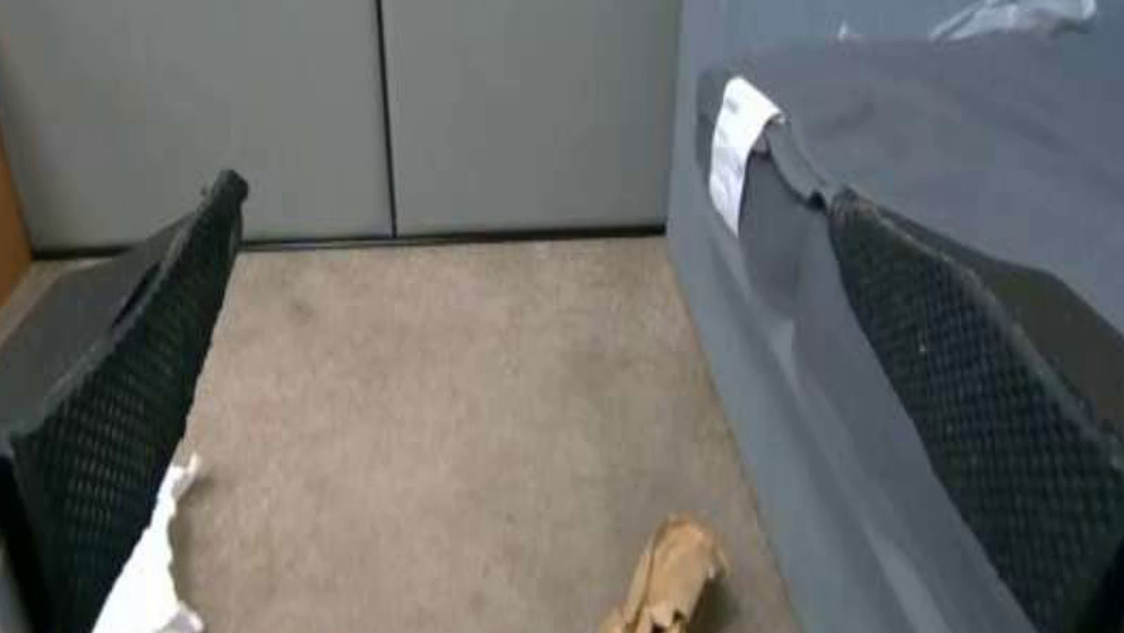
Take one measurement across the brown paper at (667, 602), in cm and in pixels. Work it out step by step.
True size ≈ 4.7 cm
Edges: (630, 584), (692, 614)
Size in the image = √((692 − 630)² + (614 − 584)²) = 69 px
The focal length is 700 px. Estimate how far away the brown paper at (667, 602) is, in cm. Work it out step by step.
Depth = focal length × true size / size in the image = 700 × 4.7 / 69 = 47.7 cm
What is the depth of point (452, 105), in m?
0.935
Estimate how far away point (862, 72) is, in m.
0.576
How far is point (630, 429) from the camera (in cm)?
72.3
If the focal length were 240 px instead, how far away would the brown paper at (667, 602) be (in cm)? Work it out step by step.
Depth = focal length × true size / size in the image = 240 × 4.7 / 69 = 16.3 cm
